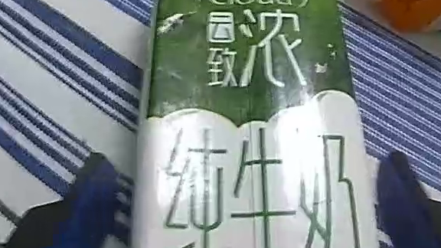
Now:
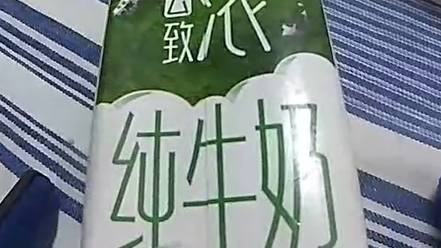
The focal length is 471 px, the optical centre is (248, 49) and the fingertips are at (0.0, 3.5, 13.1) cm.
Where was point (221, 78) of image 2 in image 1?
[262, 105]
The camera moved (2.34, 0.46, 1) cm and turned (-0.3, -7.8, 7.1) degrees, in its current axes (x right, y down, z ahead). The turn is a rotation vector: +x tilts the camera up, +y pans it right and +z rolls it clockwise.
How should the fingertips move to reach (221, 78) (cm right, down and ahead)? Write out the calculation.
In image 1: (262, 105)
Lens distortion: small
Corrected for the turn = (262, 105) rotated by (0.3, 7.8, -7.1) degrees = (333, 97)
Parallax in x = 333 − 221 = 112 px
Pixels from centre = 333 − 248 = 85 px
Depth = (focal length × move right − pixels from centre × move ahead) ÷ parallax = (471 × 2.34 − 85 × 1) ÷ 112 = (1102.14 − 85) ÷ 112 = 1017.14 ÷ 112 = 9.1 cm
Right of the camera = (x − centre x) × depth ÷ focal length = (221 − 248) × 9.1 ÷ 471 = -0.5 cm
Down from the camera = (y − centre y) × depth ÷ focal length = (78 − 49) × 9.1 ÷ 471 = 0.6 cm
Offset = (right, down, depth) − fingertips = (-0.5, 0.6, 9.1) − (0.0, 3.5, 13.1) = (-0.5, -2.9, -4.0) cm
Between the fingers? no
